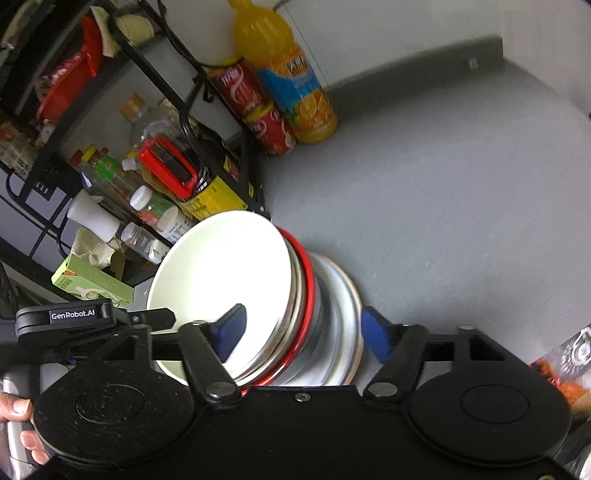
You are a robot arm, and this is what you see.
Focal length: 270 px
Depth comparison between the white bowl @ <222, 281> and the orange juice bottle @ <284, 74>: which is farther?
Looking at the white bowl @ <222, 281> and the orange juice bottle @ <284, 74>, the one further back is the orange juice bottle.
Depth comparison between the point at <322, 430> and the point at <399, 267>: which is farther?
Looking at the point at <322, 430> and the point at <399, 267>, the one further back is the point at <399, 267>.
Depth comparison between the point at <399, 312> and the point at <104, 190>: which is farther?
Looking at the point at <399, 312> and the point at <104, 190>, the one further back is the point at <104, 190>.
Depth estimate for the point at <316, 316>, please. A rough figure will do.
Along the camera's viewing axis, the point at <316, 316> is 0.20 m out.
What is the distance between the white bowl @ <222, 281> and the orange juice bottle @ <284, 74>, measured point to point? A rough figure will do.
The Euclidean distance from the white bowl @ <222, 281> to the orange juice bottle @ <284, 74> measures 0.29 m.
